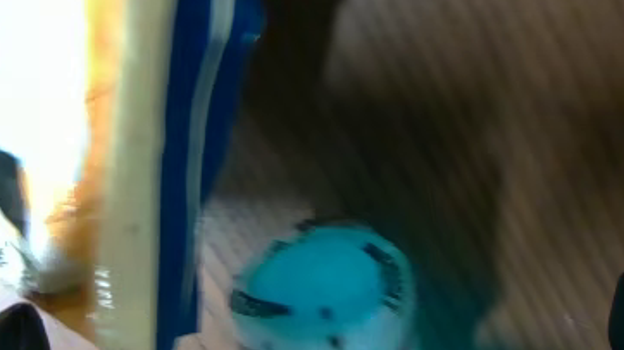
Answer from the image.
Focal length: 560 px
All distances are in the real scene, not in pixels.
**I want to know how far the spot at (385, 254) is from the spot at (488, 250).**
2.5 cm

**Which object, the spot at (252, 2) or the spot at (488, 200), has more distance to the camera?**
the spot at (488, 200)

**Would you say the spot at (450, 273) sits under 9 cm away from the camera?**
no

**Which one is less deep in the scene, the spot at (57, 62) or the spot at (488, 250)?**
the spot at (57, 62)

**Estimate how far the spot at (252, 2) lies from the spot at (488, 200) in the physical scene.**
6.0 cm

